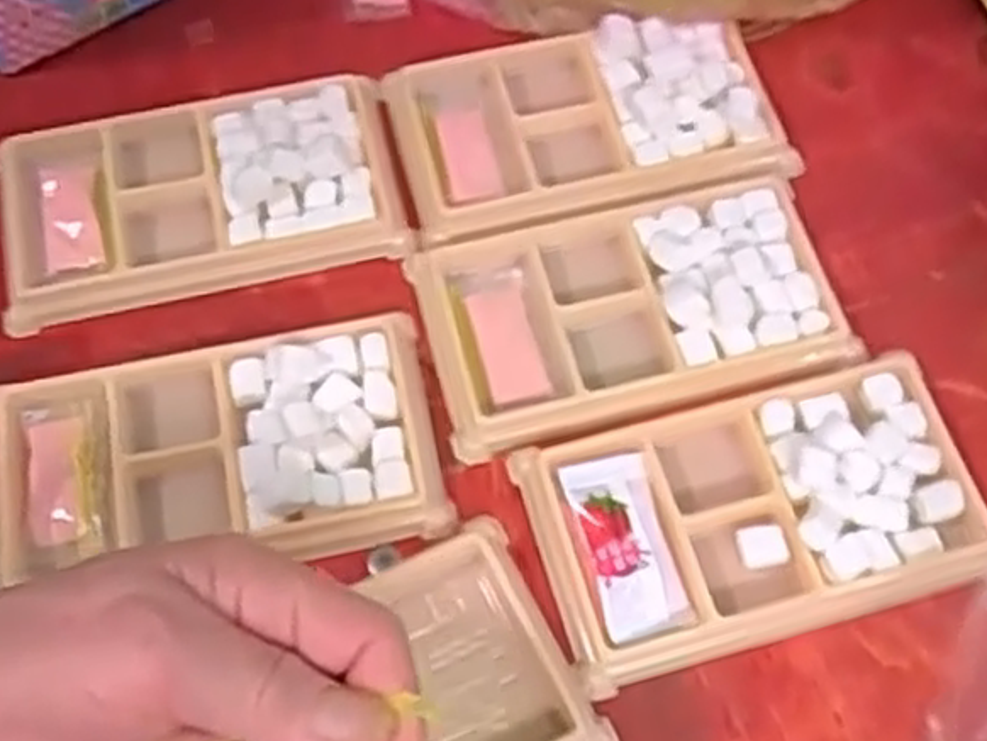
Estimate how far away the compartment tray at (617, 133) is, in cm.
43.3
